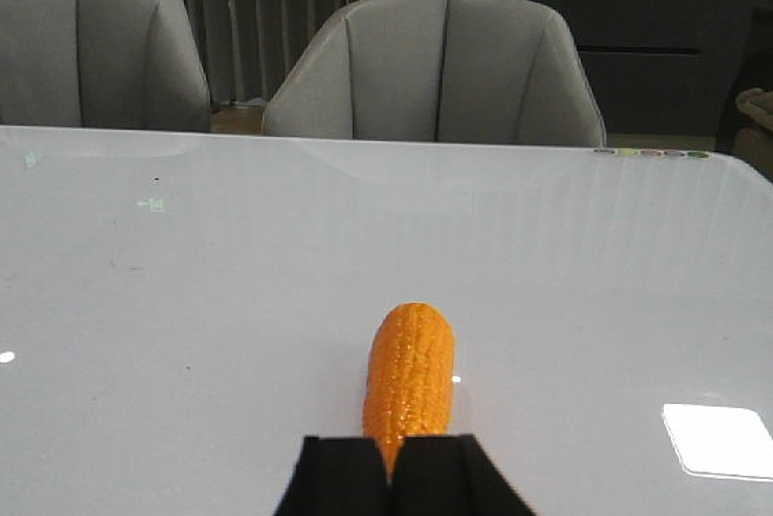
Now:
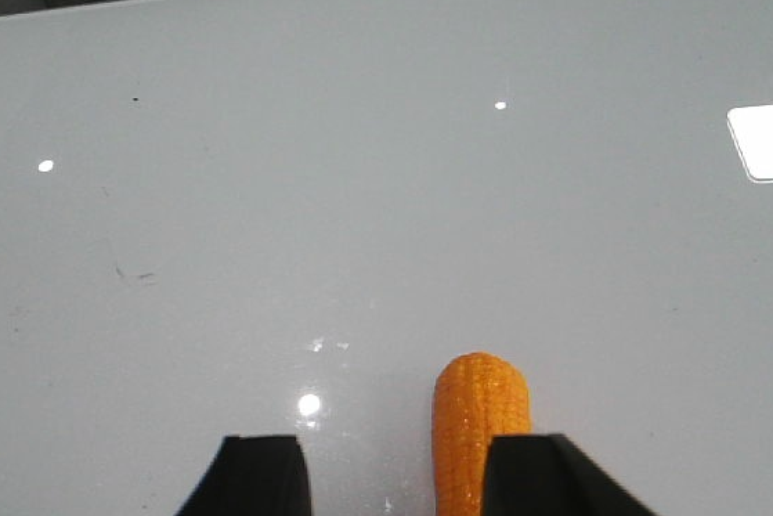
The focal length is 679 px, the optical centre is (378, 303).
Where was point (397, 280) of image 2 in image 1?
[355, 292]
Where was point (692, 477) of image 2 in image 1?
[587, 423]
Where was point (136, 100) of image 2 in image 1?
[157, 179]
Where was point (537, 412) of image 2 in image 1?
[461, 375]
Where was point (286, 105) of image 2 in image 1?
[282, 195]
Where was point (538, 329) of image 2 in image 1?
[469, 330]
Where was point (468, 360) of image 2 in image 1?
[408, 308]
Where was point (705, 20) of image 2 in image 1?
[617, 191]
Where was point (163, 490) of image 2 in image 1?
[115, 390]
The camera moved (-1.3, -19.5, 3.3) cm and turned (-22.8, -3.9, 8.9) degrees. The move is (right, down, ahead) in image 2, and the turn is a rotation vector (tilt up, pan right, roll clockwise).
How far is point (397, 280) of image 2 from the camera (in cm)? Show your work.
Same point in image 1: (355, 292)
Lens distortion: small
With the camera's turn undone = (355, 292) rotated by (22.8, 3.9, -8.9) degrees = (378, 6)
Parallax in y = 6 - 280 = -274 px
Pixels from centre = 6 - 303 = -297 px
Depth = (focal length × move down - pixels from centre × move ahead) / parallax = (679 × (-19.5) - (-297) × 3.3) / (-274) = (-13240.5 - (-980.1)) / (-274) = -12260.4 / (-274) = 44.7 cm
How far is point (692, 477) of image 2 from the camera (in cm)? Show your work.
Same point in image 1: (587, 423)
Lens distortion: small
With the camera's turn undone = (587, 423) rotated by (22.8, 3.9, -8.9) degrees = (639, 110)
Parallax in y = 110 - 477 = -367 px
Pixels from centre = 110 - 303 = -193 px
Depth = (focal length × move down - pixels from centre × move ahead) / parallax = (679 × (-19.5) - (-193) × 3.3) / (-367) = (-13240.5 - (-636.9)) / (-367) = -12603.6 / (-367) = 34.3 cm
